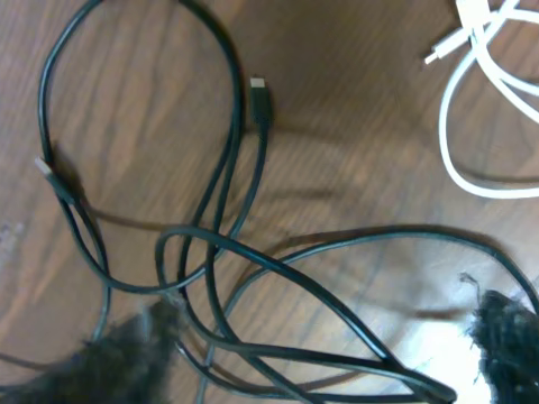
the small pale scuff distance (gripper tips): 29 cm
